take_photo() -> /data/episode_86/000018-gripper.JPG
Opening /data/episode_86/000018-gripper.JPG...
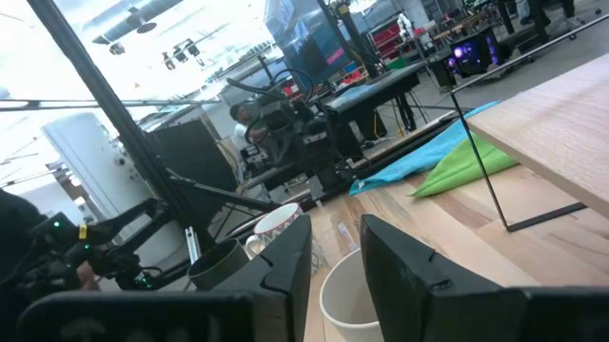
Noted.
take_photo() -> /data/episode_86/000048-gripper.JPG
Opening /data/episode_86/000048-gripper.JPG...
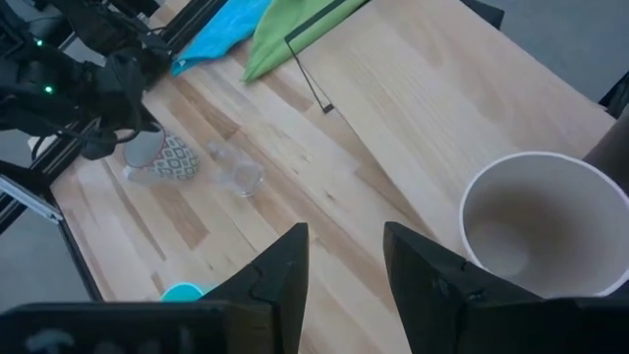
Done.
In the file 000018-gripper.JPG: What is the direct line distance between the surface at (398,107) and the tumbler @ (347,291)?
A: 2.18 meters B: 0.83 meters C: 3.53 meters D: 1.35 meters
D
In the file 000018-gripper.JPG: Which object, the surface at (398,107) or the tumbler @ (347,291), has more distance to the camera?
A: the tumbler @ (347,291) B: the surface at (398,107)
B
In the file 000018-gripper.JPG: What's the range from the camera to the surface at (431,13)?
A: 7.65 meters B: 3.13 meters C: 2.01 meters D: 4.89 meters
D
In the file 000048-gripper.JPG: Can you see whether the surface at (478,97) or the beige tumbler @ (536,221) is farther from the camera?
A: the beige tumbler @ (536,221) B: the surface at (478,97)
B
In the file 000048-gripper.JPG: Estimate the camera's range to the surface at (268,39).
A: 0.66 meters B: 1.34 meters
A
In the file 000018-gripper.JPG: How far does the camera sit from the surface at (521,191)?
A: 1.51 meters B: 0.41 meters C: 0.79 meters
B
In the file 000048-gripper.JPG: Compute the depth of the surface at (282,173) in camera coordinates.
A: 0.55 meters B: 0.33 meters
A
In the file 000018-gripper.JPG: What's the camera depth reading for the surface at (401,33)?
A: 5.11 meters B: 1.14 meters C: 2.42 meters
A
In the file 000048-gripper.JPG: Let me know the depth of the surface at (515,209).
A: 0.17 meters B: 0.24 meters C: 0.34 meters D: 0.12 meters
B
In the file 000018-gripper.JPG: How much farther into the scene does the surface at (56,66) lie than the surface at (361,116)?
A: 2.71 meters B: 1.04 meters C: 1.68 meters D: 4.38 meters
A
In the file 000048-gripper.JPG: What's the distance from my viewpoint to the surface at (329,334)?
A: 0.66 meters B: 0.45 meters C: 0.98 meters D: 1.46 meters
B
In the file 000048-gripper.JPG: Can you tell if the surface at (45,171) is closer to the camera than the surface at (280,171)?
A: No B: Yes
A
